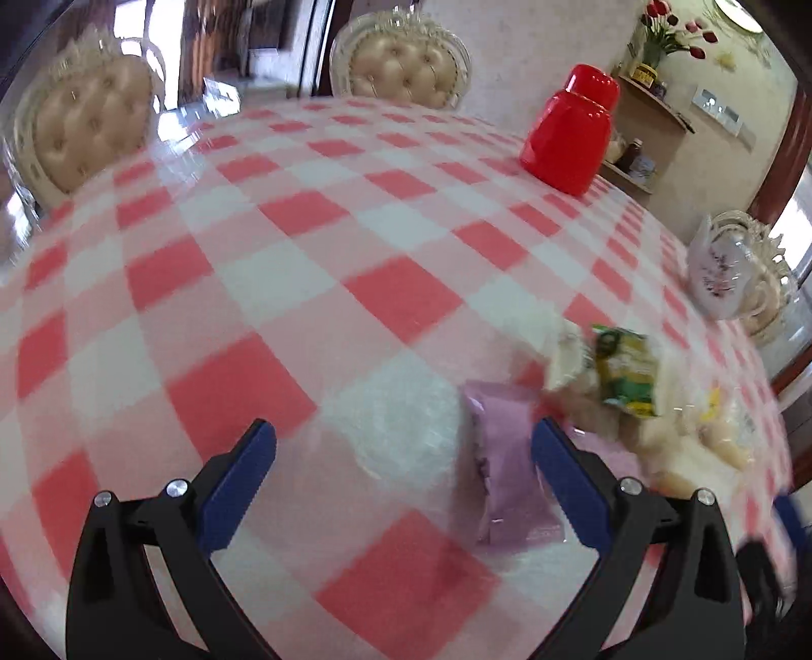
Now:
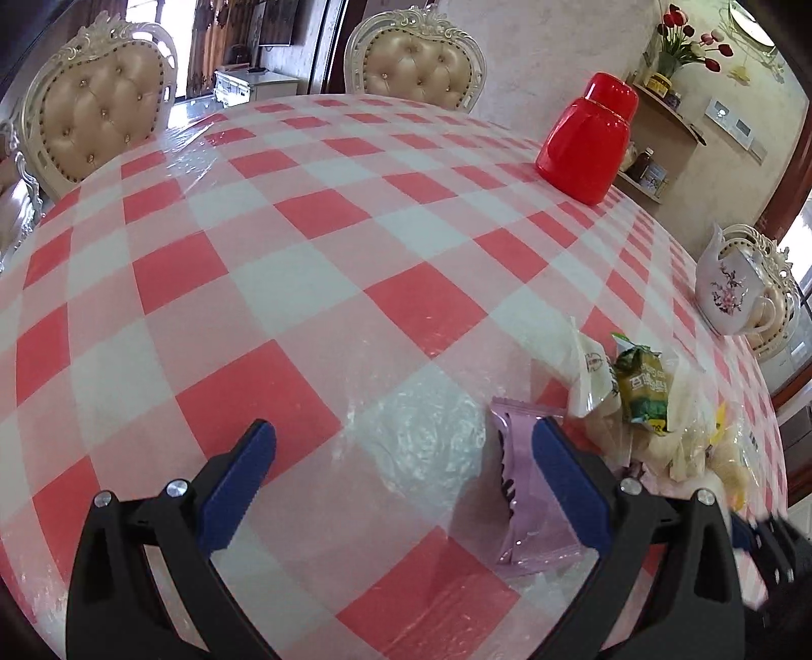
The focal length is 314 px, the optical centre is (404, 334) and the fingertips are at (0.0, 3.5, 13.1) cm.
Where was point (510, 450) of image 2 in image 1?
[485, 430]
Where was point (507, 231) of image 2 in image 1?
[488, 223]
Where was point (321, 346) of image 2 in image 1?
[300, 336]
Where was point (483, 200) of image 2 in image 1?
[464, 194]
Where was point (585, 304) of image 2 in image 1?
[568, 291]
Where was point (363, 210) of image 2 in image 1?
[344, 208]
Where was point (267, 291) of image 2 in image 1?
[250, 287]
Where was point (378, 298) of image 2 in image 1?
[356, 290]
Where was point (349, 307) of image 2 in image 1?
[327, 299]
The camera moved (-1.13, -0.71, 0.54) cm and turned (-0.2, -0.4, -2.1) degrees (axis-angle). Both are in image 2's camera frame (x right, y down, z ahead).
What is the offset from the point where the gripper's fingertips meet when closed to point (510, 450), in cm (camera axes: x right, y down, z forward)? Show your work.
Same point in image 1: (485, 430)
Lens distortion: too large to triangulate
Estimated depth ≈ 12.6 cm
Right of the camera ≈ 4.7 cm
Down from the camera ≈ 5.1 cm
From the fingertips = (right, down, depth) - fingertips = (4.7, 5.1, 12.6) - (0.0, 3.5, 13.1) = (4.7, 1.6, -0.5) cm
Between the fingers? maybe
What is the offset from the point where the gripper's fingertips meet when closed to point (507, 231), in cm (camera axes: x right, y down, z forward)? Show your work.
Same point in image 1: (488, 223)
Lens distortion: too large to triangulate
Estimated depth ≈ 26.9 cm
Right of the camera ≈ 9.6 cm
Down from the camera ≈ -9.6 cm
From the fingertips = (right, down, depth) - fingertips = (9.6, -9.6, 26.9) - (0.0, 3.5, 13.1) = (9.6, -13.1, 13.8) cm
Between the fingers? no
